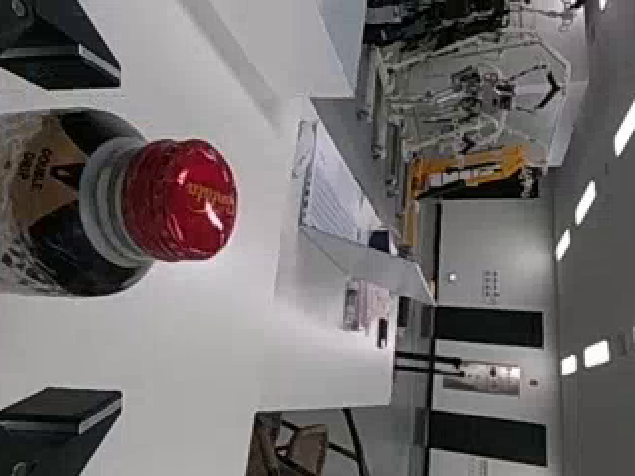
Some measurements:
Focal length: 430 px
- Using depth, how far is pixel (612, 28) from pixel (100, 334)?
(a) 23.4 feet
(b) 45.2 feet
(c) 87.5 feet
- (a) 23.4 feet
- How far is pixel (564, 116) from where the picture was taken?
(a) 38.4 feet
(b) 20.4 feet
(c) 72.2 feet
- (b) 20.4 feet
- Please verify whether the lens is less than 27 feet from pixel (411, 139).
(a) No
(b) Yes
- (b) Yes
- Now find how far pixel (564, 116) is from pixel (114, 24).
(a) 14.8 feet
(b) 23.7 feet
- (b) 23.7 feet
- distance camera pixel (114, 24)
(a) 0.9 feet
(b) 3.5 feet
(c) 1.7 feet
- (a) 0.9 feet
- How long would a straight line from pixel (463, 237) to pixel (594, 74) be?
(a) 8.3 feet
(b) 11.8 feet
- (b) 11.8 feet
